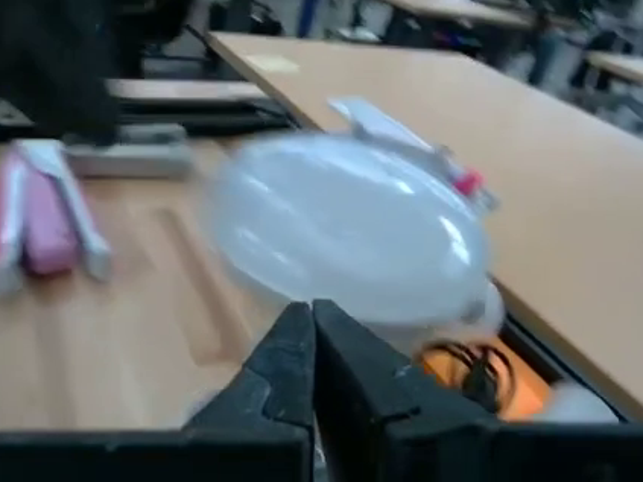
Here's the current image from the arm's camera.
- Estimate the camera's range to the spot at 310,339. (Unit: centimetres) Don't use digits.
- eight centimetres
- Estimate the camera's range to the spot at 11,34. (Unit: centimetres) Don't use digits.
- twelve centimetres
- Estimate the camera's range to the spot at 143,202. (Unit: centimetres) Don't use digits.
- forty-three centimetres
